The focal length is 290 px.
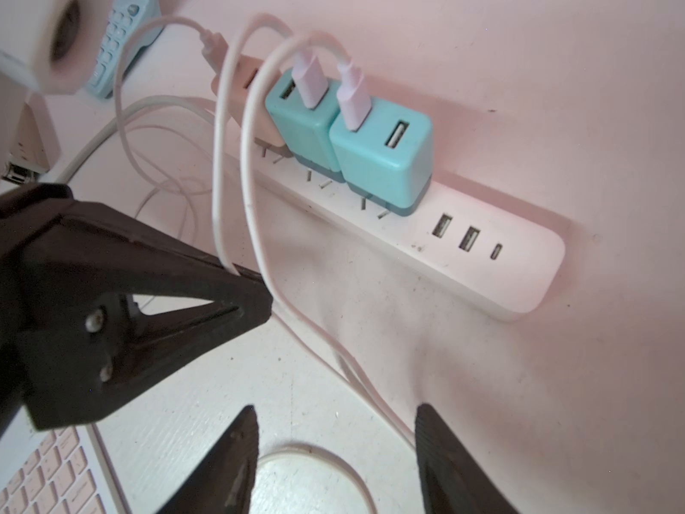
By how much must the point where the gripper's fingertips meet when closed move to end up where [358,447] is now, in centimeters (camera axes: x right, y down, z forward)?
(0.9, 4.3, 5.6)

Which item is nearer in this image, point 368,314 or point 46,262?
point 46,262

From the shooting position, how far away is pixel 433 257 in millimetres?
149

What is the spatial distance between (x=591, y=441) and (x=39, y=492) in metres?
0.338

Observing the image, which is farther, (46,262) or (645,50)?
(645,50)

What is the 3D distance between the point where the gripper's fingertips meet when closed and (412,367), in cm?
7.1

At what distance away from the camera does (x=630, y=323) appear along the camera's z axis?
5.28 inches

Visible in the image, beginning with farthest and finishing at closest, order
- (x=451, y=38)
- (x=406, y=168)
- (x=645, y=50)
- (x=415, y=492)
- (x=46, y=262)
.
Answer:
(x=451, y=38)
(x=645, y=50)
(x=415, y=492)
(x=406, y=168)
(x=46, y=262)

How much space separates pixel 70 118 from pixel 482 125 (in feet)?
1.483

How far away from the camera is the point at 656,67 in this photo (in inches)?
6.44

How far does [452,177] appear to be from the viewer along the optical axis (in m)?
0.180

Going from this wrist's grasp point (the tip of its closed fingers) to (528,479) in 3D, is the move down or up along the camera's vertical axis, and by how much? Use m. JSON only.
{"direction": "down", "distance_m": 0.041}

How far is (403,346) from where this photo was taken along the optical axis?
0.523 feet

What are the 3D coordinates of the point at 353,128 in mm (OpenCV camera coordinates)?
(5, -51, 123)

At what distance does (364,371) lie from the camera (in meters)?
0.161

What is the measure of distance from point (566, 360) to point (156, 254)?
0.607ft

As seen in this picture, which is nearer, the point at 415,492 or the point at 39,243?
the point at 39,243

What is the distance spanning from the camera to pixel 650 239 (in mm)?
141

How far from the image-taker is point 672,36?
16.6 centimetres

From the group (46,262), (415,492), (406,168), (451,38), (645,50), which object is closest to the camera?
(46,262)

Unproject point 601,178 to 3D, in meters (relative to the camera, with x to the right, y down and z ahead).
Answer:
(0.139, -0.039, 0.156)

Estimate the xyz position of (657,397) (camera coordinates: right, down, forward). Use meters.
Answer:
(0.134, 0.056, 0.124)

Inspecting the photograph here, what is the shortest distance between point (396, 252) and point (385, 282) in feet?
0.067

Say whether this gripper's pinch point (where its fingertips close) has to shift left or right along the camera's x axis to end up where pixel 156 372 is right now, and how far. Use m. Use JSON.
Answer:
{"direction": "left", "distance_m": 0.074}

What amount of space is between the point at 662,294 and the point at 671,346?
0.022 metres

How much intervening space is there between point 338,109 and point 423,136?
0.136 feet

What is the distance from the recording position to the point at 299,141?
0.503 feet
